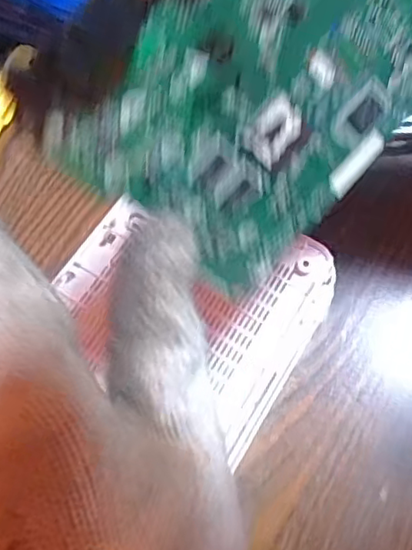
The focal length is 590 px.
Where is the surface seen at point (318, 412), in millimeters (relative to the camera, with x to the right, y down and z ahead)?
(58, 66, 314)

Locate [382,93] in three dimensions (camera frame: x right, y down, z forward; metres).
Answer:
(0.063, -0.064, 0.195)

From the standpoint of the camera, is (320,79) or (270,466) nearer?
(320,79)

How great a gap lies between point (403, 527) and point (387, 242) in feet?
0.452

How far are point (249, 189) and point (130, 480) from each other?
0.096 metres

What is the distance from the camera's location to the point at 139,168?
18.2cm

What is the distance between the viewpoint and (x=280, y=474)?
308 mm

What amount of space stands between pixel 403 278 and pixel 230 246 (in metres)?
0.166

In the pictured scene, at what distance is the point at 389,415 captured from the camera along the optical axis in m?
0.309

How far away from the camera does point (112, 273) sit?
0.174 meters

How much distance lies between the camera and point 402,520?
11.56 inches

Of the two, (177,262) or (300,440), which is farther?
(300,440)

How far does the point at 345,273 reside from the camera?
1.089 ft

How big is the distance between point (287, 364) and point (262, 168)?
0.132 meters

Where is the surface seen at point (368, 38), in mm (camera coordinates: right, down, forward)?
(55, -80, 184)

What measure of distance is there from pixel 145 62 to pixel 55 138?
34mm

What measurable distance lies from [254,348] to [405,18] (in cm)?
17.3

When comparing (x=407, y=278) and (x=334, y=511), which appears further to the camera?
(x=407, y=278)

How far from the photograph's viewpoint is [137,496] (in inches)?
5.34

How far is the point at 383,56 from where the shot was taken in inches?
7.43

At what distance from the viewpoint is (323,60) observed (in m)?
0.183

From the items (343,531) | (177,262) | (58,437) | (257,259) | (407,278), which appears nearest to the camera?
(58,437)

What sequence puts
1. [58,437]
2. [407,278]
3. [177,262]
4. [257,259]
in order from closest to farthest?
[58,437] → [177,262] → [257,259] → [407,278]
